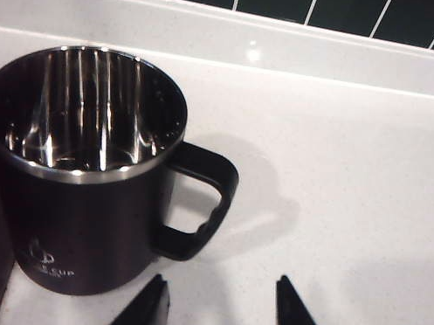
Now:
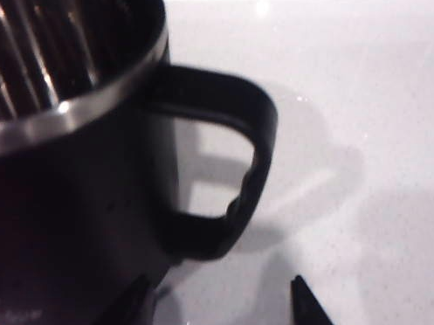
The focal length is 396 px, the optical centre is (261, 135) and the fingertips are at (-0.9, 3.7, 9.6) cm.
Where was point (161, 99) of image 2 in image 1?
[177, 163]
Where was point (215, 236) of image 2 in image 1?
[186, 243]
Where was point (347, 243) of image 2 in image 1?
[274, 267]
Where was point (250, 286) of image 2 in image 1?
[202, 284]
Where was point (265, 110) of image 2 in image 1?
[232, 176]
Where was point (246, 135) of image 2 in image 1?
[218, 190]
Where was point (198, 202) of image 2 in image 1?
[177, 219]
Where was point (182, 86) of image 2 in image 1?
[189, 156]
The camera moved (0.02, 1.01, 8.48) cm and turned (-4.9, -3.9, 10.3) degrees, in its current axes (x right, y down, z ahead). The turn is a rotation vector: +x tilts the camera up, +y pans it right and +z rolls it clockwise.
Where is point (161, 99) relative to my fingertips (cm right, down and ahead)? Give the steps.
In image 1: (177, 163)
Lens distortion: small
With the camera's turn undone = (177, 163) rotated by (4.9, 3.9, -10.3) degrees = (208, 141)
Parallax in x = 208 − 161 = 47 px
Pixels from centre = 208 − 261 = -53 px
Depth = (focal length × move right − pixels from centre × move ahead) ÷ parallax = (396 × 0.02 − (-53) × 8.48) ÷ 47 = (7.92 − (-449.44)) ÷ 47 = 457.36 ÷ 47 = 9.7 cm
Right of the camera = (x − centre x) × depth ÷ focal length = (161 − 261) × 9.7 ÷ 396 = -2.4 cm
Down from the camera = (y − centre y) × depth ÷ focal length = (99 − 135) × 9.7 ÷ 396 = -0.9 cm
From the fingertips = (right, down, depth) − fingertips = (-2.4, -0.9, 9.7) − (-0.9, 3.7, 9.6) = (-1.5, -4.6, 0.1) cm
Would closing now pinch that exact spot? no
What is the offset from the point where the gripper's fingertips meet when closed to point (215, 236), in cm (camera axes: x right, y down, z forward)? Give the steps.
In image 1: (186, 243)
Lens distortion: small
With the camera's turn undone = (186, 243) rotated by (4.9, 3.9, -10.3) degrees = (232, 216)
Parallax in y = 216 − 236 = -20 px
Pixels from centre = 216 − 135 = 81 px
Depth = (focal length × move down − pixels from centre × move ahead) ÷ parallax = (396 × 1.01 − 81 × 8.48) ÷ (-20) = (399.96 − 686.88) ÷ (-20) = -286.92 ÷ (-20) = 14.3 cm
Right of the camera = (x − centre x) × depth ÷ focal length = (215 − 261) × 14.3 ÷ 396 = -1.7 cm
Down from the camera = (y − centre y) × depth ÷ focal length = (236 − 135) × 14.3 ÷ 396 = 3.6 cm
From the fingertips = (right, down, depth) − fingertips = (-1.7, 3.6, 14.3) − (-0.9, 3.7, 9.6) = (-0.8, -0.1, 4.7) cm
Would closing now pinch that exact spot? no
